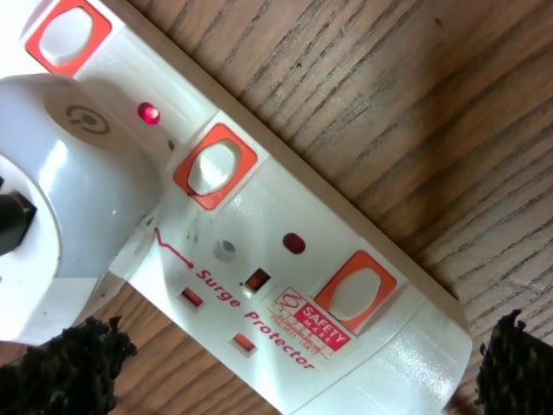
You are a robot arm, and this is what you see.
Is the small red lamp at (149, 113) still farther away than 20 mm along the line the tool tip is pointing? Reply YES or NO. YES
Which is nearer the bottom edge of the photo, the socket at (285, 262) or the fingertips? The fingertips are nearer the bottom of the photo than the socket at (285, 262).
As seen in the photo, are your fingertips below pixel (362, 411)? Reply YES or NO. NO.
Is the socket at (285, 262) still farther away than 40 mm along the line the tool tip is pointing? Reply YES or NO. NO
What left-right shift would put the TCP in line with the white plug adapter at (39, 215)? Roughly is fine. About 2 in to the left, I think.
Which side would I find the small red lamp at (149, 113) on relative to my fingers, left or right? Left, that's it.
